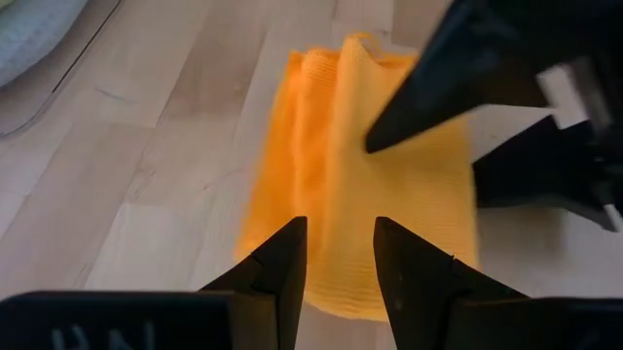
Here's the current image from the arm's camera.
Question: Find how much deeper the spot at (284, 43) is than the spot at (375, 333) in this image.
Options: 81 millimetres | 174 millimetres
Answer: 81 millimetres

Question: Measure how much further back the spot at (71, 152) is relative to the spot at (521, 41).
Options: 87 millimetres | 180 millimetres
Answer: 87 millimetres

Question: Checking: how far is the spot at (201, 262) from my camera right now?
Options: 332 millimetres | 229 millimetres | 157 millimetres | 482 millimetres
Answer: 157 millimetres

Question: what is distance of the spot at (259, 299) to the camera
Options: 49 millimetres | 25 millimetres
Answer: 49 millimetres

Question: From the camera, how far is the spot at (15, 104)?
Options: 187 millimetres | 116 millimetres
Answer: 187 millimetres

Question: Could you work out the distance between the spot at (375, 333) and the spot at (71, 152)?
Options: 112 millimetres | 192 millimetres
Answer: 192 millimetres

